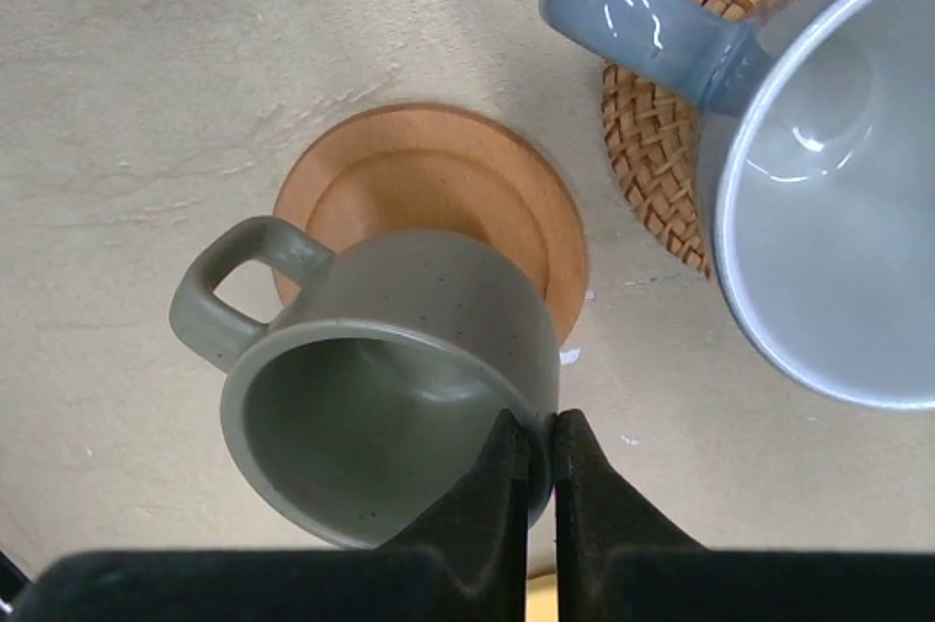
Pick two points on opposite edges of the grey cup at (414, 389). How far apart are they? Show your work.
True size ≈ 6.3 cm
Edges: (228, 375), (558, 401)
Size in pixels = √((558 − 228)² + (401 − 375)²) = 331 px
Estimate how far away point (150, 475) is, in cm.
24.2
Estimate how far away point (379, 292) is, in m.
0.129
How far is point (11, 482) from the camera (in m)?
0.246
